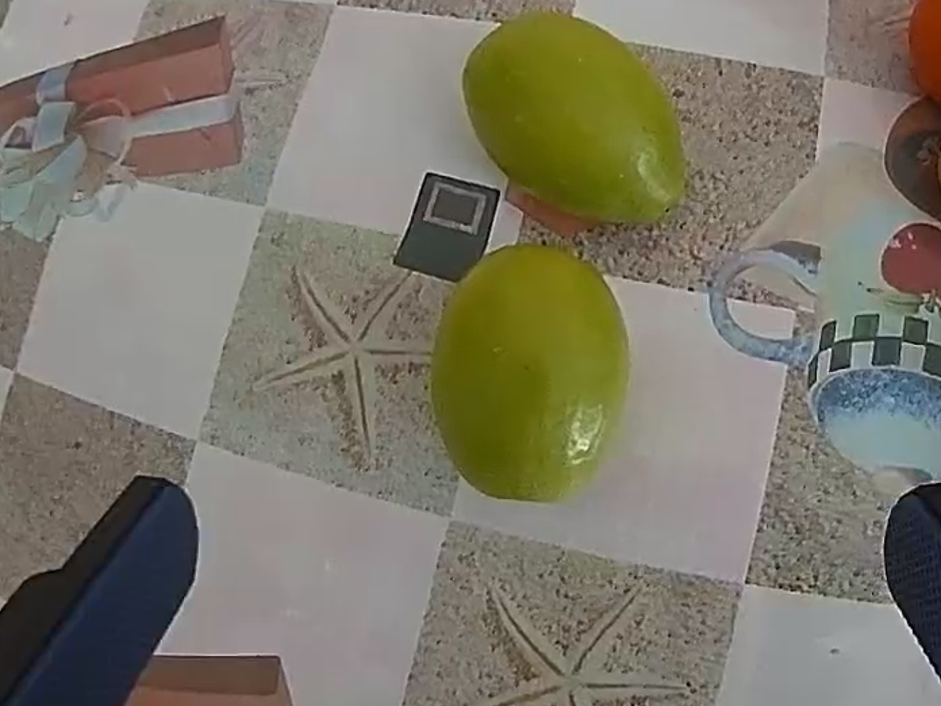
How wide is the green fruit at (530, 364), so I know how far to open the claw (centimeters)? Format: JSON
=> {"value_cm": 3.8}
